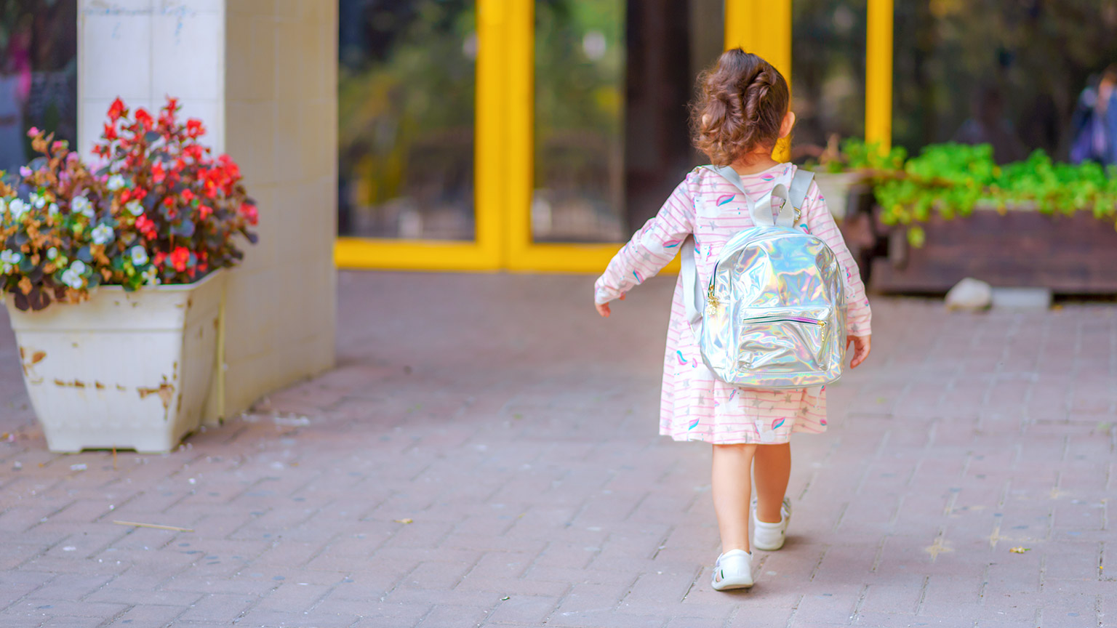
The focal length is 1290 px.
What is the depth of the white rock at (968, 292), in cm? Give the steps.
Endpoints: (945, 297), (991, 297)
Physical size ≈ 29.6 cm
Size in the image = 991 − 945 = 46 px
Distance = focal length × physical size ÷ size in the image = 1290 × 29.6 ÷ 46 = 830.1 cm
